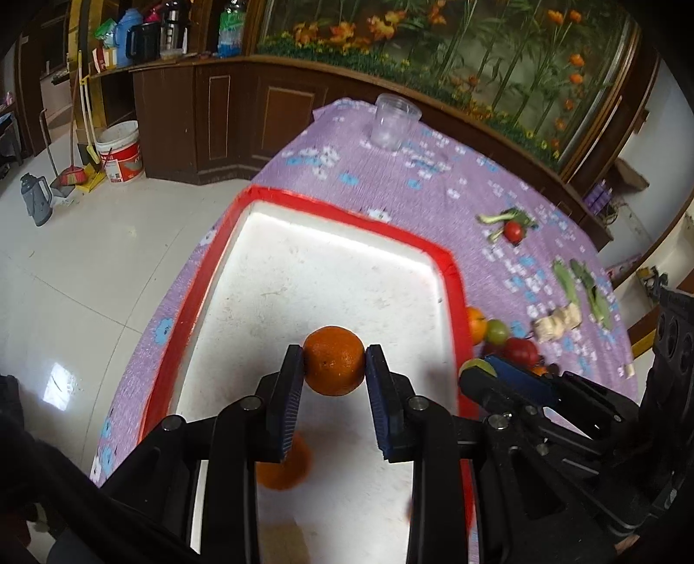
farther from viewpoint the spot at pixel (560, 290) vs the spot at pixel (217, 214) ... The spot at pixel (217, 214)
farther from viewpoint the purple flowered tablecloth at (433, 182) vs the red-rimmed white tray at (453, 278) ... The purple flowered tablecloth
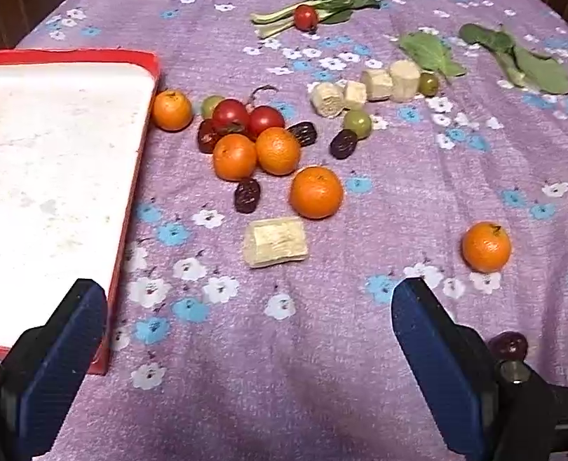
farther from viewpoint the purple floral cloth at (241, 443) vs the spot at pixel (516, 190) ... The spot at pixel (516, 190)
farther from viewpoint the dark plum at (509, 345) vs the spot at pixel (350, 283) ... The spot at pixel (350, 283)
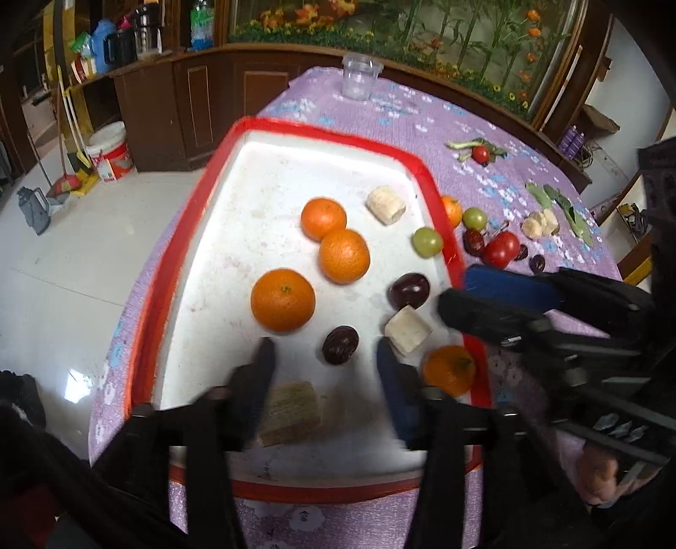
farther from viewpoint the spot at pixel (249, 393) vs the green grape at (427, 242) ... The green grape at (427, 242)
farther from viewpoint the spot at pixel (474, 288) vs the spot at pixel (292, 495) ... The spot at pixel (474, 288)
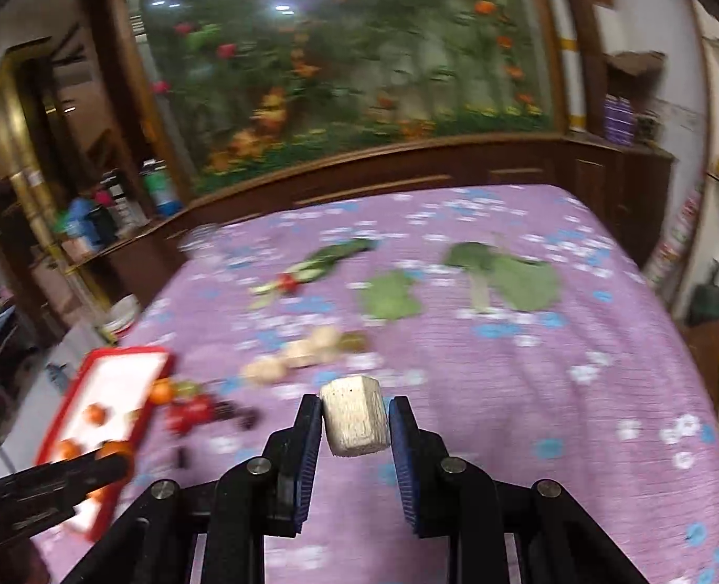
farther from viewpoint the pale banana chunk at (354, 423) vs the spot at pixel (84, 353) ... The spot at pixel (84, 353)
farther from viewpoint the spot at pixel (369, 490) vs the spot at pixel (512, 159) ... The spot at pixel (512, 159)
